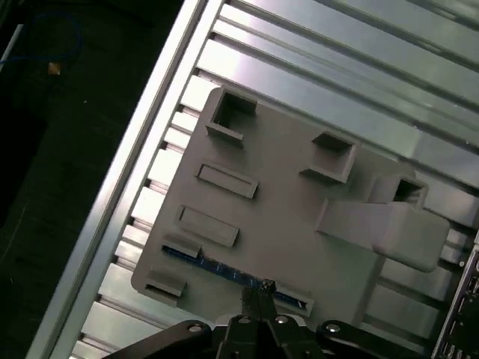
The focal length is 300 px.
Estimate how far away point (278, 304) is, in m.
0.255
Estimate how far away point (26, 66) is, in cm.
109.5
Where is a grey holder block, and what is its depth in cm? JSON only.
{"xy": [408, 235], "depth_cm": 14.4}
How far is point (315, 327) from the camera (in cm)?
27.8
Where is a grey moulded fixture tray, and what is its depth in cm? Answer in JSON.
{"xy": [278, 197], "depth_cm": 28.1}
